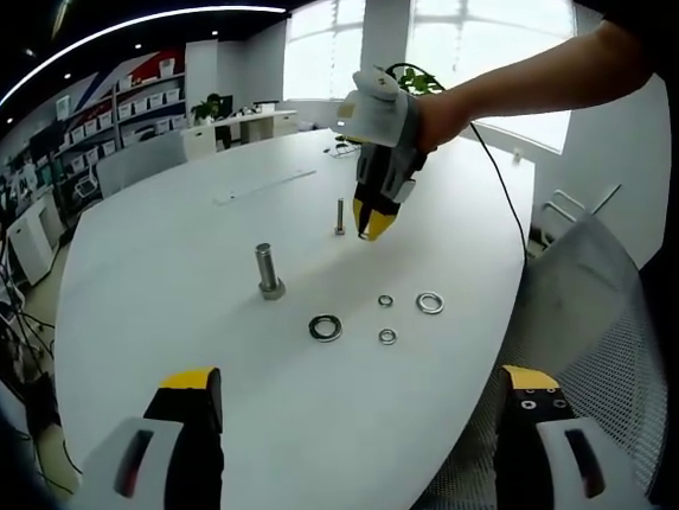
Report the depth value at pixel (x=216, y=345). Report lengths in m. 0.228 metres.
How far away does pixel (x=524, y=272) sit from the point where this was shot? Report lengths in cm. 35.0 centimetres.
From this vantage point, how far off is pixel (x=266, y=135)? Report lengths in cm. 266.3 centimetres.
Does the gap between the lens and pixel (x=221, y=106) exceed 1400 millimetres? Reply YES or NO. YES.
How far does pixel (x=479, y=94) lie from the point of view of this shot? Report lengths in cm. 20.1 centimetres.
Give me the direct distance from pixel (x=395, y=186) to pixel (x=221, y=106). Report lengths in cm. 309.8 centimetres.
